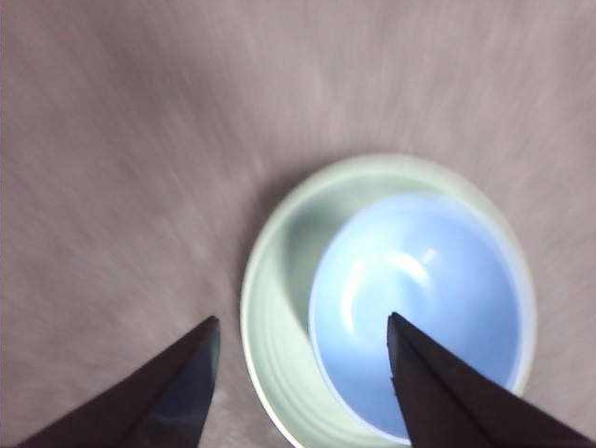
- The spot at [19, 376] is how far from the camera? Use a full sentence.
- From the lens, the spot at [19, 376] is about 26 cm away.
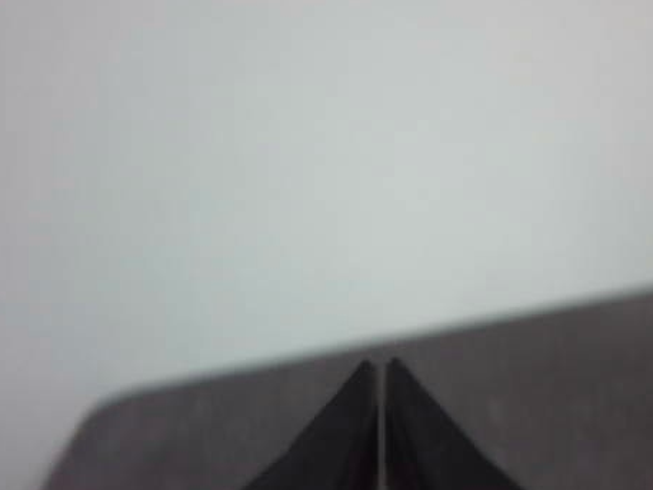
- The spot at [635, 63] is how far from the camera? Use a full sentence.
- From the lens, the spot at [635, 63] is about 70 cm away.
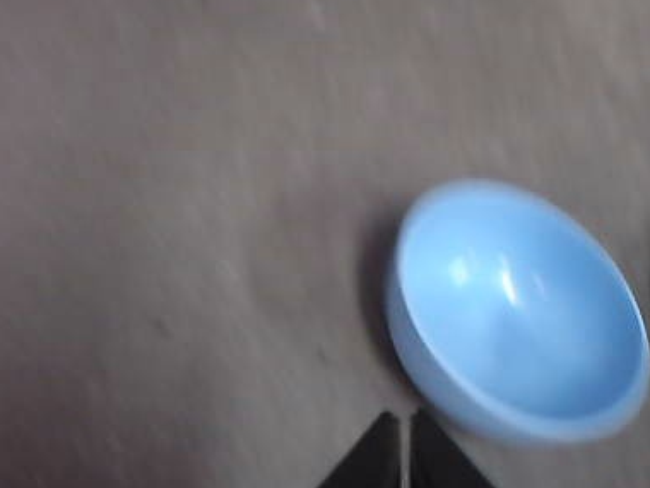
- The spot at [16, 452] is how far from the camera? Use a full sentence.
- From the lens, the spot at [16, 452] is about 29 cm away.
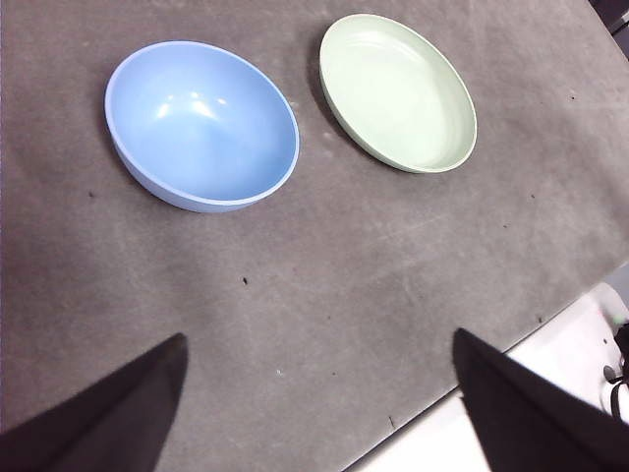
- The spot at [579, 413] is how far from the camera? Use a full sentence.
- From the lens, the spot at [579, 413] is about 8 cm away.
